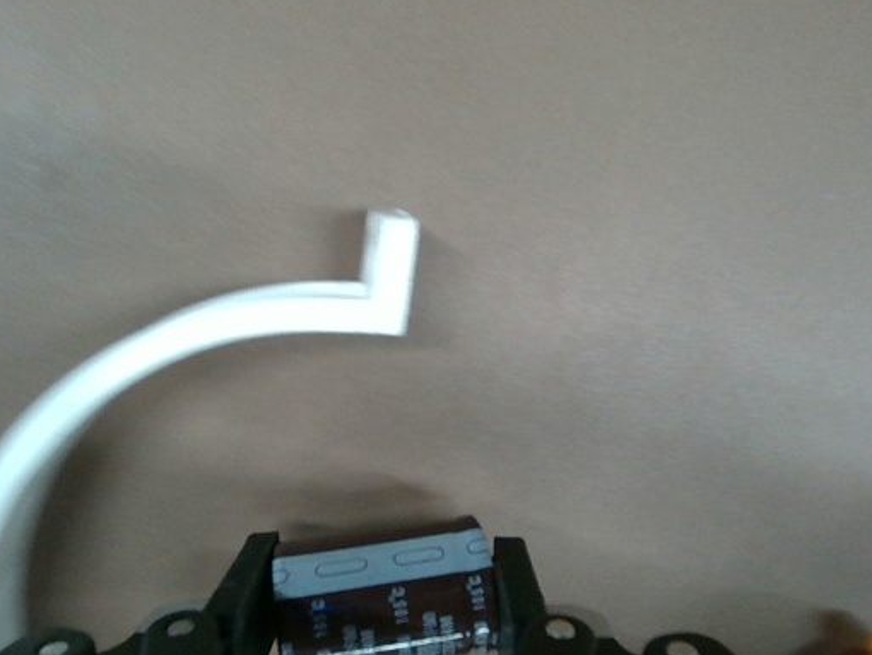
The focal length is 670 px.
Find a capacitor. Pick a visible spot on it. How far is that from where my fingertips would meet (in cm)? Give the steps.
Where the fingertips would meet: at (386, 594), depth ≈ 16.4 cm
Capacitor: at (383, 602), depth ≈ 13.2 cm
Ahead = object depth − fingertip depth = 13.2 − 16.4 = -3.2 cm
Right of the fingertips ≈ 0.2 cm
Down from the fingertips ≈ -1.1 cm
Straight-line distance = √(ahead² + right² + down²) = √((-3.2)² + 0.2² + (-1.1)²) = 3.4 cm
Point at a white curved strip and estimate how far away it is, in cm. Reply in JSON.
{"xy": [134, 371], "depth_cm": 12.7}
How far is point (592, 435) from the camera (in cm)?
17.5
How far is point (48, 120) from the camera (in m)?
0.145
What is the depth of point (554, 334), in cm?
17.0
